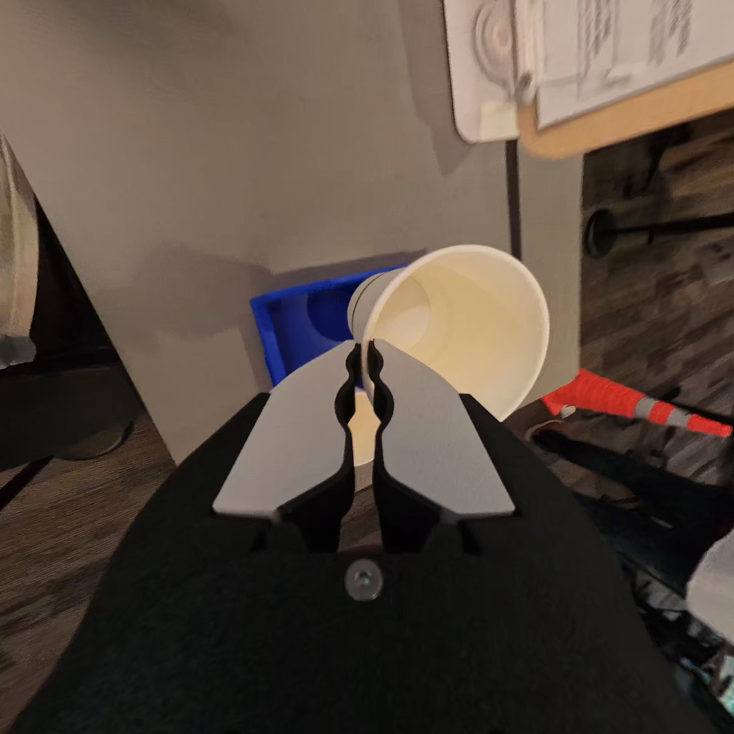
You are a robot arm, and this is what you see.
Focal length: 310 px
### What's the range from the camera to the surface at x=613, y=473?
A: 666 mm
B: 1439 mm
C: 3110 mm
B

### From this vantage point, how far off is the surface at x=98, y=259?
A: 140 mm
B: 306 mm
B

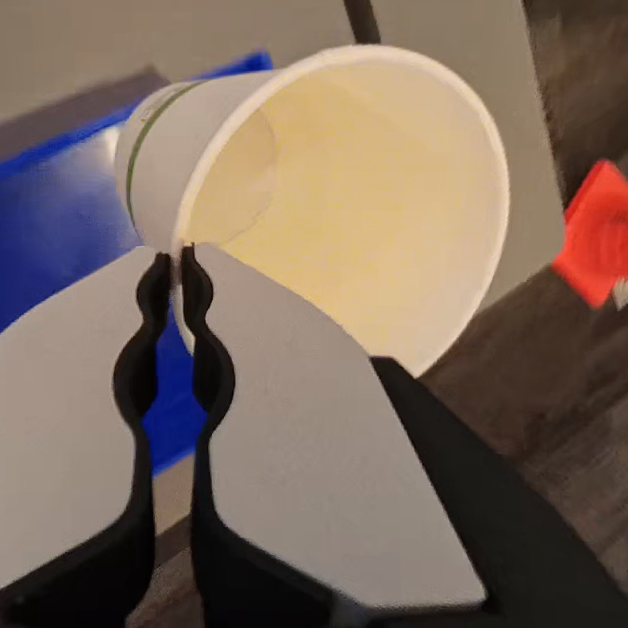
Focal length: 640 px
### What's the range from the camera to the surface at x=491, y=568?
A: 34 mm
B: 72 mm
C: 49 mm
B

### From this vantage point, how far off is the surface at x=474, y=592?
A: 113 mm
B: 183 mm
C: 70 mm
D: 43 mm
C

